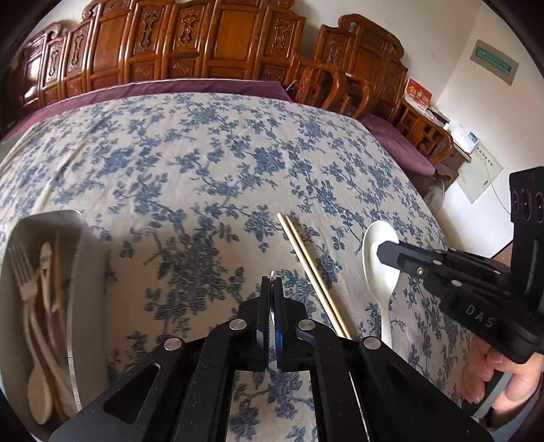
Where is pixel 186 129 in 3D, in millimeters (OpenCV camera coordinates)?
(-143, -173, 303)

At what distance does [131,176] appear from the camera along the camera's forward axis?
8.63 inches

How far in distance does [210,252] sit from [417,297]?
265 millimetres

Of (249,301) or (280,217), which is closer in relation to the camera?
(249,301)

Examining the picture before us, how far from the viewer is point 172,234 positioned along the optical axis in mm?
193

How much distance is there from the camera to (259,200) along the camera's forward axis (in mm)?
248

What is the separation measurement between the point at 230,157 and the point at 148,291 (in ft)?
0.682

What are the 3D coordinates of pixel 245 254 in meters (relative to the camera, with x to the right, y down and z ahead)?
(-0.025, 0.023, 0.202)

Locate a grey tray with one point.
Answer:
(87, 272)

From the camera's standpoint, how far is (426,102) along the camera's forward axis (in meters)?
1.040

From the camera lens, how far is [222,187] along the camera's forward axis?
24.5 cm

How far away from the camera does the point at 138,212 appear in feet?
0.640

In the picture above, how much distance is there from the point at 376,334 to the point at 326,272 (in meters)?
0.090

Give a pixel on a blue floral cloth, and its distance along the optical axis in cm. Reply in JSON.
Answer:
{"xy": [204, 163], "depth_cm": 26.2}

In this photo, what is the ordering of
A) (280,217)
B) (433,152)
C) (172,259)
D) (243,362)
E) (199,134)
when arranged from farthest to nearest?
1. (433,152)
2. (199,134)
3. (280,217)
4. (172,259)
5. (243,362)

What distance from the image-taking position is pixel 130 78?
68.5cm

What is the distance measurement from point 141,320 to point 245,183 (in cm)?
19.5

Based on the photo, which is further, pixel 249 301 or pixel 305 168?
pixel 305 168

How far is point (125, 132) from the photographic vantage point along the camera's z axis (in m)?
0.268
